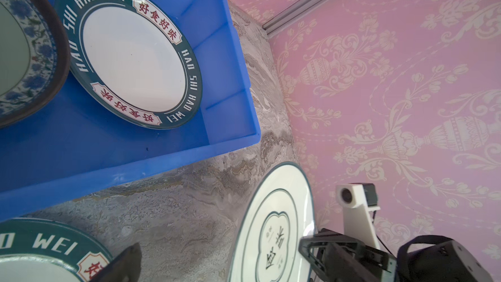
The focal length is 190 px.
Which half, bottom or top, does the blue bin located at (72, 151) occupy after the frame is given a three-quarter turn anticlockwise?
top
Suppose another picture is butted against this photo's right edge. Is the blue-flowered plate located at (15, 40) nearer that shared border than the opposite edge?
no
